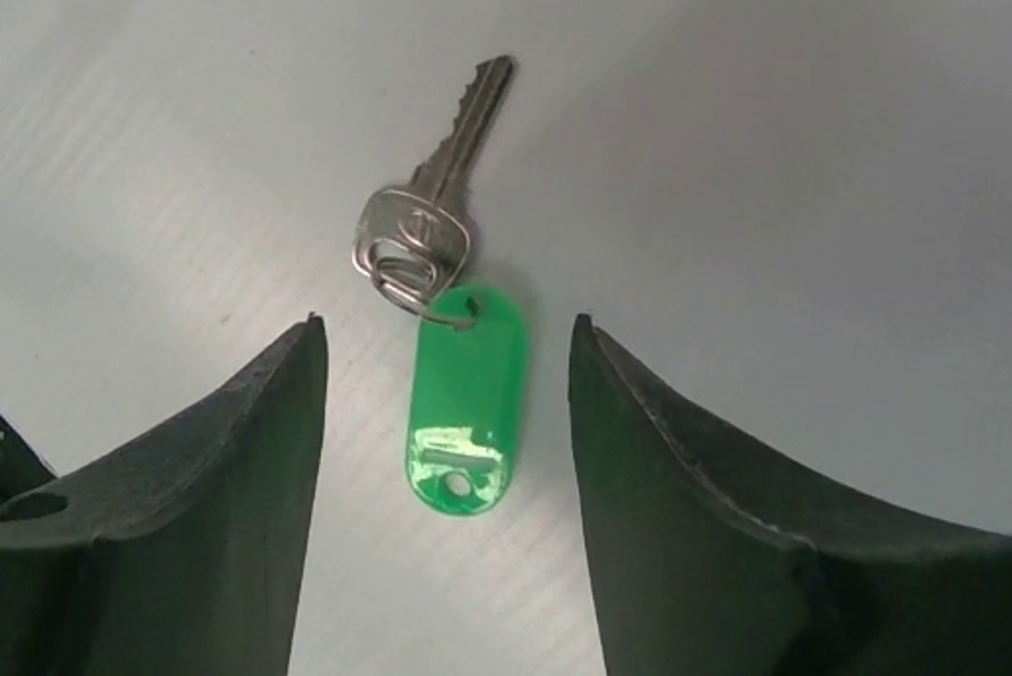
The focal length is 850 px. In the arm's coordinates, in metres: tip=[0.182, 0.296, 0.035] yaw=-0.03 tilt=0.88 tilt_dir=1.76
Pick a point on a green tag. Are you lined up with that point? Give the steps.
Green tag: at (473, 351)
Going straight down, the gripper lands at: (471, 330)
Error right in the picture ≈ 0.000 m
Error up in the picture ≈ -0.004 m
Picture right, in the arm's axes = (cos(yaw), sin(yaw)) = (cos(-0.03), sin(-0.03)) = (1.000, -0.030)
Picture up, in the arm's axes = (-sin(yaw), cos(yaw)) = (0.030, 1.000)
Move = error right * picture right + error up * picture up = 0.000 * (1.000, -0.030) + (-0.004) * (0.030, 1.000) = (0.000, -0.004) m
New position = tip + move = (0.182, 0.296) + (0.000, -0.004) = (0.182, 0.292) m
Distance to move = sqrt(0.000^2 + (-0.004)^2) = 0.004 m
Lined up (within 0.02 m)? 0.004 < 0.02, so yes
